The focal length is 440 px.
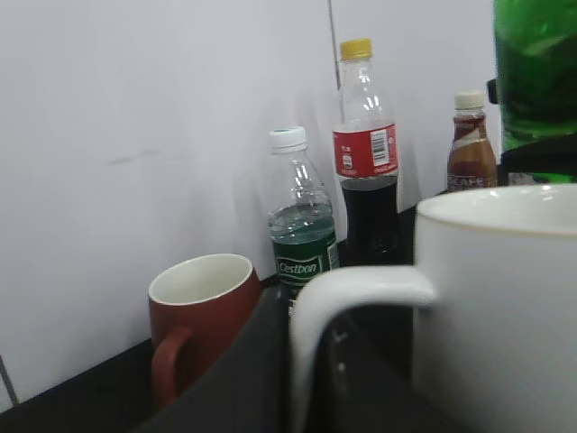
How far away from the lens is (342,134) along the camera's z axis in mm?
393

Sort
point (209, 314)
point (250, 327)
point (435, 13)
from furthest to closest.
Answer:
point (435, 13), point (209, 314), point (250, 327)

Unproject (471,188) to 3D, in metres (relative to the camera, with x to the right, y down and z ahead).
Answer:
(0.199, -0.014, 0.487)

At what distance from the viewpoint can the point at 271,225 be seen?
367 millimetres

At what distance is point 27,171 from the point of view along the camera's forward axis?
32.7 centimetres

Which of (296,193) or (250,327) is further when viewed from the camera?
(296,193)

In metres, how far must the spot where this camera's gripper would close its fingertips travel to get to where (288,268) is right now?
0.24

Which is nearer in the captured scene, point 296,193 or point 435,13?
point 296,193

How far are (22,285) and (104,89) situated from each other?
0.529ft

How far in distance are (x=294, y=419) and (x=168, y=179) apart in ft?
1.07

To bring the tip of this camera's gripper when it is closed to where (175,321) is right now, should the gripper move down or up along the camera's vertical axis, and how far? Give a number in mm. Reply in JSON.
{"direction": "down", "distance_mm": 39}

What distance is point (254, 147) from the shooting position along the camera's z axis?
441 millimetres

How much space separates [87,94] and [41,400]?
0.23 meters

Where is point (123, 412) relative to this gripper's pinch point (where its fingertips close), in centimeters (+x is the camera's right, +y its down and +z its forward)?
(-11.2, 10.5, 17.9)

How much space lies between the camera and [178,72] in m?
0.38

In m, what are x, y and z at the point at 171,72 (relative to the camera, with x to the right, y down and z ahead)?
(-0.100, -0.110, 0.380)

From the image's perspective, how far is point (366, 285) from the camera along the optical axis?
0.279 feet

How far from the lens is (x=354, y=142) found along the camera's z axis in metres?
0.39

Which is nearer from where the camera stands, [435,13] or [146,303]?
[146,303]

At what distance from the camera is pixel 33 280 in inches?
13.42

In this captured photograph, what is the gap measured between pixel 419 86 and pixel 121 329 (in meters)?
0.45

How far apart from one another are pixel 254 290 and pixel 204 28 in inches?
9.37

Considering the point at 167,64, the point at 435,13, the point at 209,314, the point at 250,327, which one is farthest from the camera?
the point at 435,13

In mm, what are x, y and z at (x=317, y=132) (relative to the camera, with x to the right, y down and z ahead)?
(32, -77, 488)

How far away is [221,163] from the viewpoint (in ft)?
1.38

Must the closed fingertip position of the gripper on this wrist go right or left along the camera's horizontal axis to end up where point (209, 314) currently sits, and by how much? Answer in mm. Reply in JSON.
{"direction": "left", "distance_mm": 52}

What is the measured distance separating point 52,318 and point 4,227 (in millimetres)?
81
